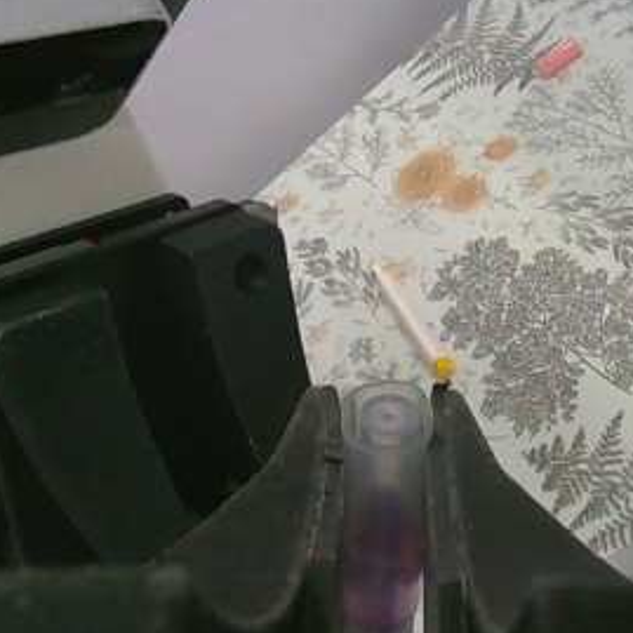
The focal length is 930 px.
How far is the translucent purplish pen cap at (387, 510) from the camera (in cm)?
13.2
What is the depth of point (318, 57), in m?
0.711
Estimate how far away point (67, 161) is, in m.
0.173
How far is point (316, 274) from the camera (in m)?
0.617
